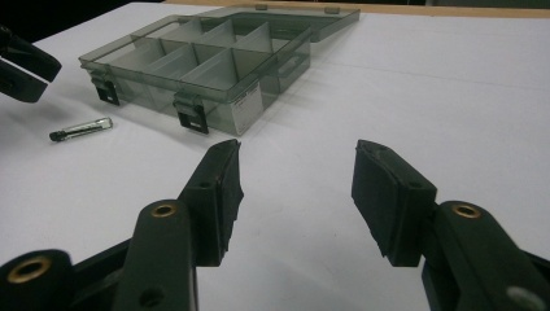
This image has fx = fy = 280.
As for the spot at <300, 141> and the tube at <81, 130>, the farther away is the tube at <81, 130>.
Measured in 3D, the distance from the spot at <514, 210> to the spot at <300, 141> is 130 mm.
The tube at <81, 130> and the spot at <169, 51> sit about 115 mm from each other.
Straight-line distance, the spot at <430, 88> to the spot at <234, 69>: 171 mm.
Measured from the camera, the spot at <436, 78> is 248 mm away.
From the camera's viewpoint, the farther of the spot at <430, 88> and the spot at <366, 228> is the spot at <430, 88>.
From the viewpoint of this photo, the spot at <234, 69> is 258 mm away.
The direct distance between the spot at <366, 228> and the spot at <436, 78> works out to 173 mm.
